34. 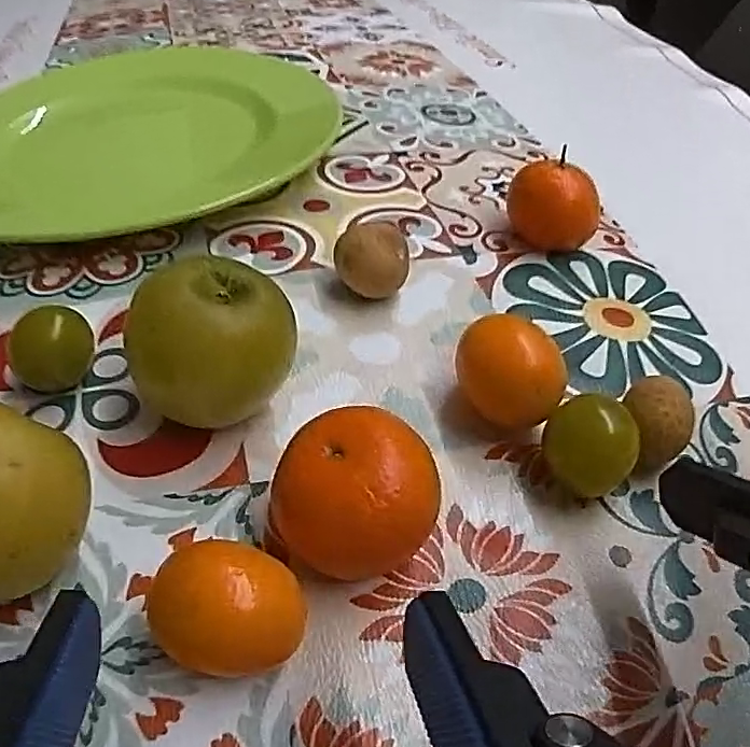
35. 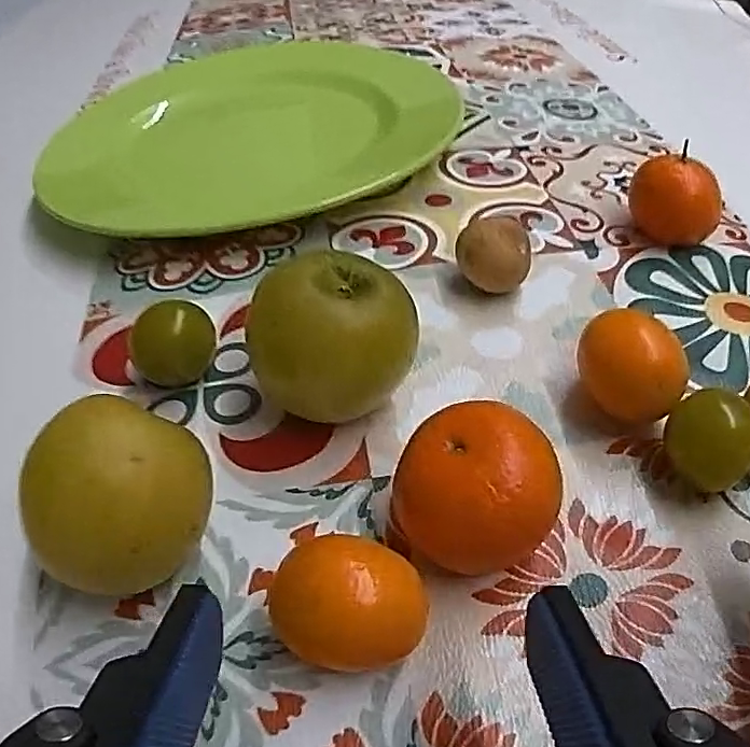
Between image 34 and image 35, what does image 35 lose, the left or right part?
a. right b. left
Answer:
a
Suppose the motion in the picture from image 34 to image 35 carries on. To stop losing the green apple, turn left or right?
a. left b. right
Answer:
b
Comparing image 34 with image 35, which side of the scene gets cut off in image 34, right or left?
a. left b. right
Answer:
a
